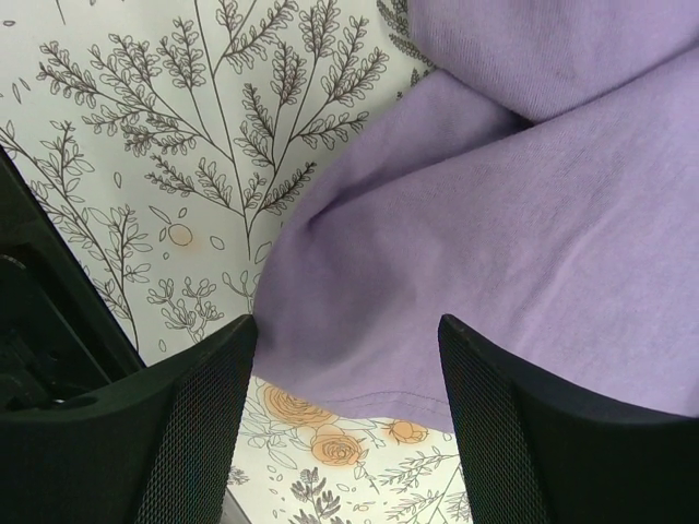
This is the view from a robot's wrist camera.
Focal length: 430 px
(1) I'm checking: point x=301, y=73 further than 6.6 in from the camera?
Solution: No.
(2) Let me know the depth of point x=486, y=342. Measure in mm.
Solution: I'd estimate 114 mm.
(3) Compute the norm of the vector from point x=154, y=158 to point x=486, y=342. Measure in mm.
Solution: roughly 121 mm
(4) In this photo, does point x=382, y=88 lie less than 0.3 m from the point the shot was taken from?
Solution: Yes.
